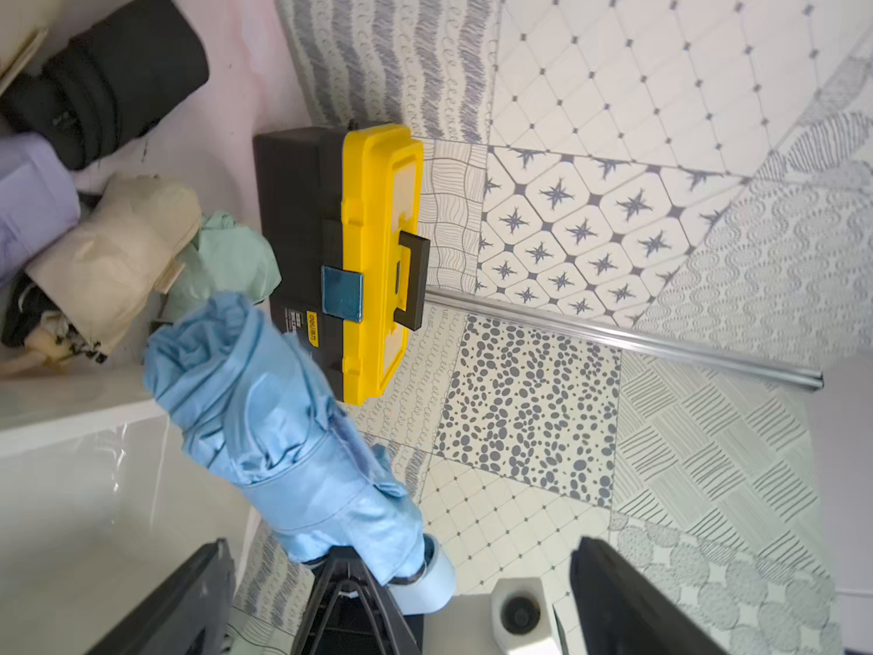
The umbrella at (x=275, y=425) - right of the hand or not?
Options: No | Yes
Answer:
No
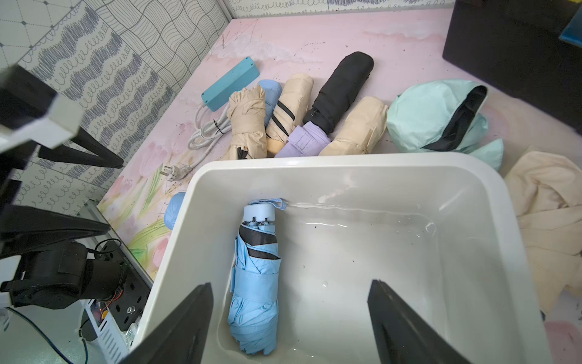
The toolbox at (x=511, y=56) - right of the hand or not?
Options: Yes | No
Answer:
Yes
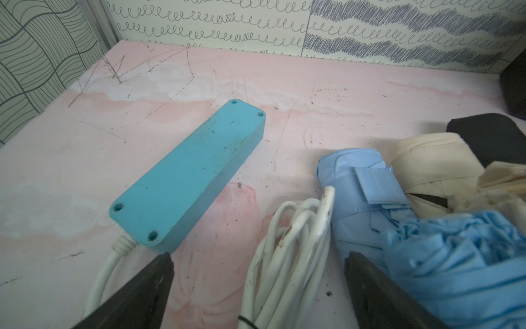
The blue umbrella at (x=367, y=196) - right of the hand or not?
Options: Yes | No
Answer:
Yes
